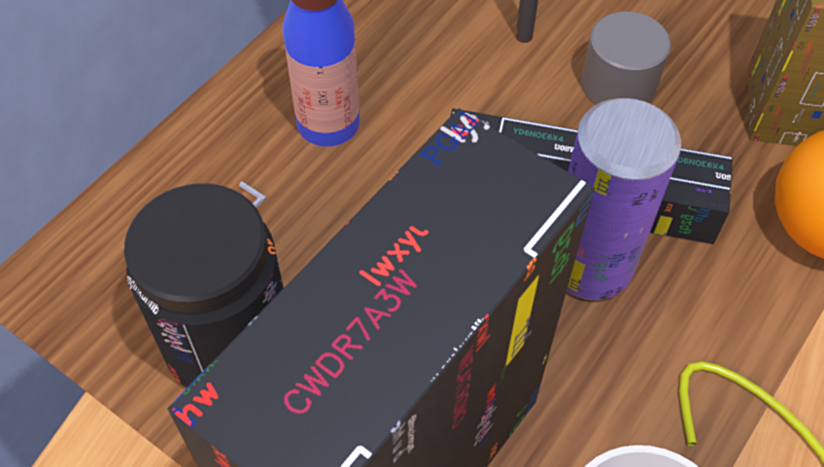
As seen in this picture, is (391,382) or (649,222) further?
(649,222)

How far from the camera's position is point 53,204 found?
105.9 cm

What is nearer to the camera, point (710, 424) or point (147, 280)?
point (147, 280)

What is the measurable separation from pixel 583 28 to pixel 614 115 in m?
0.236

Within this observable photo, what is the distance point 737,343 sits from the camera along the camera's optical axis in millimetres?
592

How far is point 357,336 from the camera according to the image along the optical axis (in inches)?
13.94

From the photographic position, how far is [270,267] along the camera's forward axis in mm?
507

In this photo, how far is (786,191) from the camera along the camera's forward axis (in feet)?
1.954

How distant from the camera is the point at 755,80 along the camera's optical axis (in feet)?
2.238

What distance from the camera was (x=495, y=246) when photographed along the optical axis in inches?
14.76

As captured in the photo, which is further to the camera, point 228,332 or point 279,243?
point 279,243

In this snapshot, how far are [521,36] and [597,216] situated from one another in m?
0.231

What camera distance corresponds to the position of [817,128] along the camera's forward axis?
25.78 inches

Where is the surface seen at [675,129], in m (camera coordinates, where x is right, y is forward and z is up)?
(0.136, 0.511, 0.054)

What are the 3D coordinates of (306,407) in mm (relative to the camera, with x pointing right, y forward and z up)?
(-36, 339, -60)

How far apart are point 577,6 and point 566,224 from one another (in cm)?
40.2

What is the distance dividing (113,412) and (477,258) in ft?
0.956
